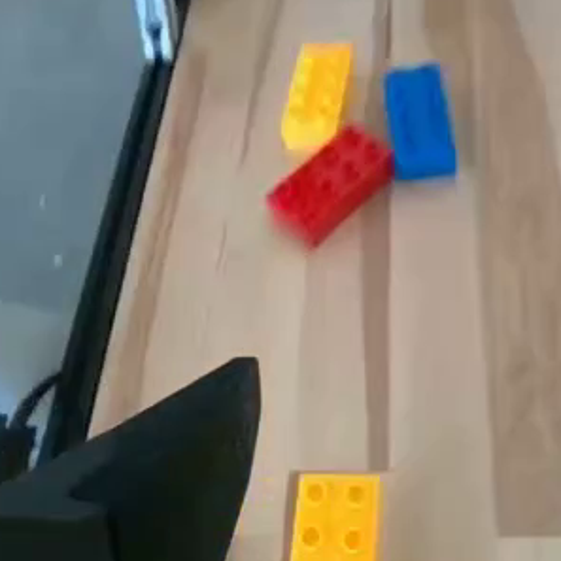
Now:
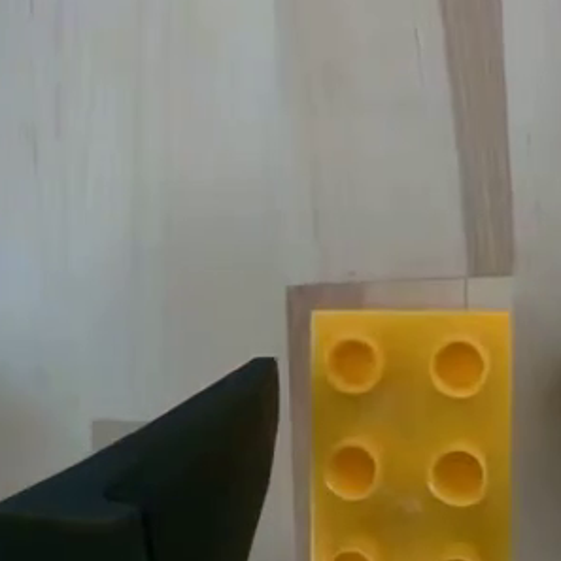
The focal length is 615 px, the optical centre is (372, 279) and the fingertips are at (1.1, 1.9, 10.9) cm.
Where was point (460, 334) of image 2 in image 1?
[357, 483]
